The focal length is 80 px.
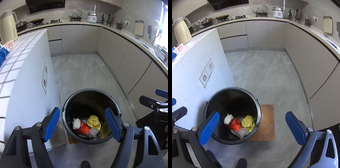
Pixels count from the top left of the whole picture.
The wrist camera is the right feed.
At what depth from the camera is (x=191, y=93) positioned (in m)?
0.28

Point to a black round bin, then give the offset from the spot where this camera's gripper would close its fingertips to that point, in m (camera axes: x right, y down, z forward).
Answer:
[220, 95], offset (-0.159, 0.008, 0.210)

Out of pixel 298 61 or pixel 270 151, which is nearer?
pixel 270 151

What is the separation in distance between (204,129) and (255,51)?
1854 millimetres

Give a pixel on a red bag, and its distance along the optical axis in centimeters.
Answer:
[234, 124], 40.8 centimeters

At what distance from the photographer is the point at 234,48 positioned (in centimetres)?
171.5

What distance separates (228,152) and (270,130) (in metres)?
0.66

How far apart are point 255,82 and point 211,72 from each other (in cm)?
79.2

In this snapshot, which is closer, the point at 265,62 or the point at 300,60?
the point at 300,60

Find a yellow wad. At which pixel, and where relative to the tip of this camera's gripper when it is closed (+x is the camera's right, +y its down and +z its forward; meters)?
(248, 121), offset (-0.034, 0.167, 0.285)

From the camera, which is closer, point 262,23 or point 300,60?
point 300,60

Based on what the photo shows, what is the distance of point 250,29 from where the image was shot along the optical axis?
134.9 cm

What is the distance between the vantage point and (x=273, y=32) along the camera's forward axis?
4.503 ft

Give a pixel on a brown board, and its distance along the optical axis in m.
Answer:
(266, 124), 0.451 m

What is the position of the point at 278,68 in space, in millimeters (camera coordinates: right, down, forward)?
(404, -280, 1372)

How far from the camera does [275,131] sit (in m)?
0.77

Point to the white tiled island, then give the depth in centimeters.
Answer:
(190, 62), 26.3 centimeters

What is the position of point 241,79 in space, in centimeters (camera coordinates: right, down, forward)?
(-22.5, -6.9, 123.8)

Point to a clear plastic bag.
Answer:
(243, 132)

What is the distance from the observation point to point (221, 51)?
606 mm

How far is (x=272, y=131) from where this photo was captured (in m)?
0.42

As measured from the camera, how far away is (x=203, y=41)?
0.34 meters

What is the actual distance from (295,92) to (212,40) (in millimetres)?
1177
